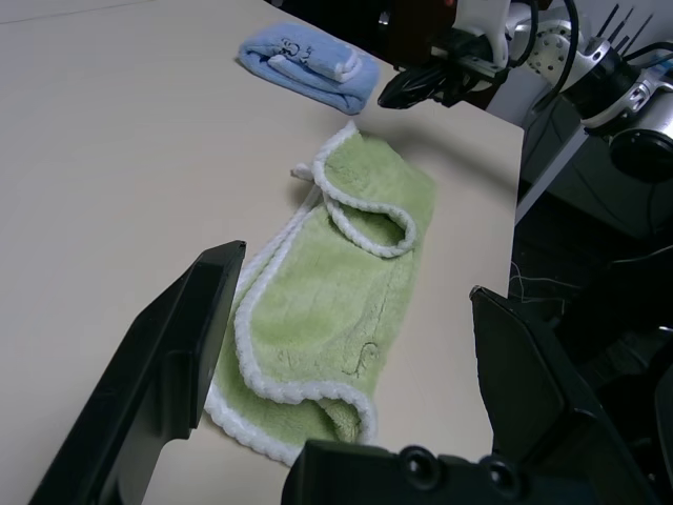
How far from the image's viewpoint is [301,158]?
413mm

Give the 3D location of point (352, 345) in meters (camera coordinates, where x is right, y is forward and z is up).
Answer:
(0.010, 0.248, -0.054)

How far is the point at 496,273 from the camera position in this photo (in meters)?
0.38

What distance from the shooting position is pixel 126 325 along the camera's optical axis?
0.24 m

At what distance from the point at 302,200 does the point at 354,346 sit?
0.16 meters

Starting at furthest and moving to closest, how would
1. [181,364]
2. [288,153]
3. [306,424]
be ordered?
[288,153] → [306,424] → [181,364]

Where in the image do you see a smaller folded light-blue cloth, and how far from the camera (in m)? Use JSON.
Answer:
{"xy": [307, 65], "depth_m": 0.498}

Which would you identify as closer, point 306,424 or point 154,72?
point 306,424

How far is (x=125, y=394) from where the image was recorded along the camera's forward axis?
0.218 ft

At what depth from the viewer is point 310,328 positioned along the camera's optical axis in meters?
0.25

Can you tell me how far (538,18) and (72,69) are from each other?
44.5 centimetres

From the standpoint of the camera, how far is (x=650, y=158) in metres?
0.39

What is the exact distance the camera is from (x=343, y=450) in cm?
6.0

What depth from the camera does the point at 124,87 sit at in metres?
0.41

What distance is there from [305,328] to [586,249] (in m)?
1.86

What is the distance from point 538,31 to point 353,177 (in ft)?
0.72

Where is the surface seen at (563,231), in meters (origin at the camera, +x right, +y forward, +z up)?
(0.997, 1.825, 0.102)

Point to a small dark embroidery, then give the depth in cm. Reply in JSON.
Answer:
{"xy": [363, 359], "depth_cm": 24.2}

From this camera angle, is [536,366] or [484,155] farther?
[484,155]
